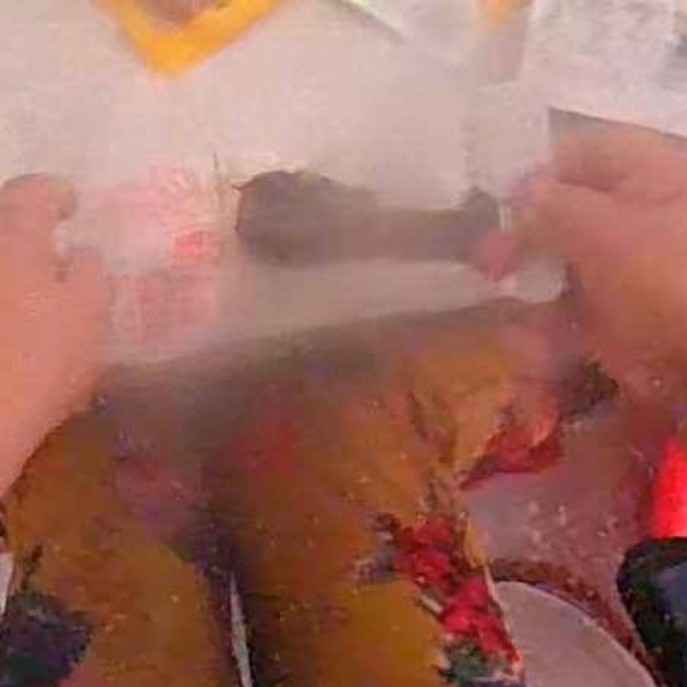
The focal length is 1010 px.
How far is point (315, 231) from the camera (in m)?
0.38
